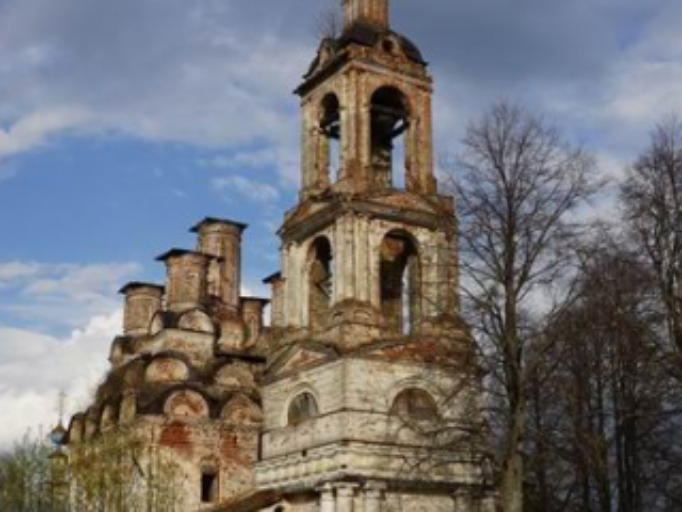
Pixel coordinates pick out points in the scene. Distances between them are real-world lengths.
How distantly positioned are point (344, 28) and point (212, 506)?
41.1 ft

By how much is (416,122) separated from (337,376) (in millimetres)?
7207

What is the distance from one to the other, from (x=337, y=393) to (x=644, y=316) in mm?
6645

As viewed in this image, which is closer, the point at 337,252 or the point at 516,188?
the point at 516,188

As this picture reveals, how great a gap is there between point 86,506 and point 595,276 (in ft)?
37.6

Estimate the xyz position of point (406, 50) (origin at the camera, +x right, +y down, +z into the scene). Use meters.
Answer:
(1.62, -5.13, 29.14)

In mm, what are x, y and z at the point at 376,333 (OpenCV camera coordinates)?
(775, 1729, 25552)

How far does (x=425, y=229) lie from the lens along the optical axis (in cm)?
2782

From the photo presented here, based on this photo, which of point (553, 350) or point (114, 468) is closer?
point (114, 468)

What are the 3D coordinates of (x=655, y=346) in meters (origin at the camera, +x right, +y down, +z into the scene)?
(5.89, 1.71, 21.72)

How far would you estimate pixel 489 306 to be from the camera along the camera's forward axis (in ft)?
72.7

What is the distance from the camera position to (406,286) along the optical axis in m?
28.0

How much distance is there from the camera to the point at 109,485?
50.2ft

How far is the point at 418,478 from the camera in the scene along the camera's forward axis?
2451 centimetres

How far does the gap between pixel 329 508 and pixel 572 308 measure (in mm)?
6481

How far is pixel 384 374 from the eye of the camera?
2495 centimetres

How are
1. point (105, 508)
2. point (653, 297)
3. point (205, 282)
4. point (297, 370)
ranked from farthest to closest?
point (205, 282), point (297, 370), point (653, 297), point (105, 508)

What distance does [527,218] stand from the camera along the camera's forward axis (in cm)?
2241

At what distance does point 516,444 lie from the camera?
21.0 metres

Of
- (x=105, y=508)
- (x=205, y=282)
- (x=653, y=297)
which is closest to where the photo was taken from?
(x=105, y=508)

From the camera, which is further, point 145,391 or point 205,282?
point 205,282

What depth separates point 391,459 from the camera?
960 inches

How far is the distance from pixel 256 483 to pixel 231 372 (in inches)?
195
